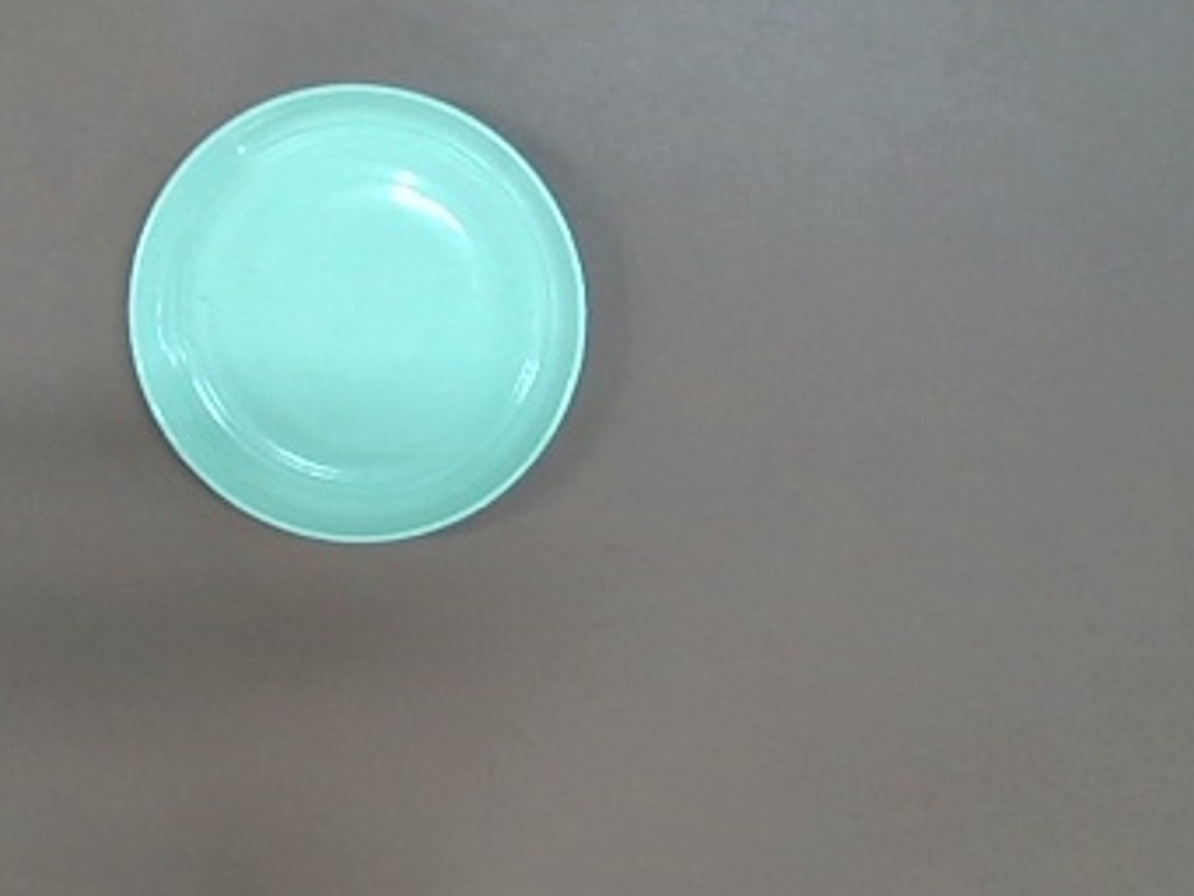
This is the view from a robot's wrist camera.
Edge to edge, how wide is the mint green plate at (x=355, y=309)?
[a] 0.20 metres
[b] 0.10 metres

a

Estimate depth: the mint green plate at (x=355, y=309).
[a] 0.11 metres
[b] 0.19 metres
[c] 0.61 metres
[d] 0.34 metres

c

